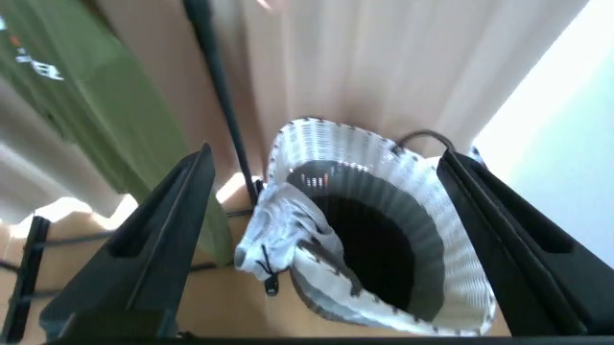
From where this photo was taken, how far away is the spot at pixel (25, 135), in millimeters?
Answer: 661mm
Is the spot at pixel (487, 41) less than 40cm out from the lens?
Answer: nope
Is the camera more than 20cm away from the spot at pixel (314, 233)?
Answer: yep
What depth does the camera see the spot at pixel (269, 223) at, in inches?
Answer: 20.3in
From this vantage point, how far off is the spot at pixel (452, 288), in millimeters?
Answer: 634mm
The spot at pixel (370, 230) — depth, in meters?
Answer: 0.915m
